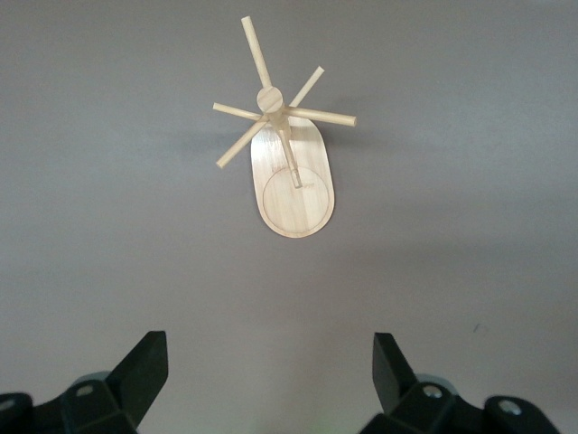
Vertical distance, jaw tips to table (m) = 0.481
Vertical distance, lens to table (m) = 0.635
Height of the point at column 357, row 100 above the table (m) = 0.000
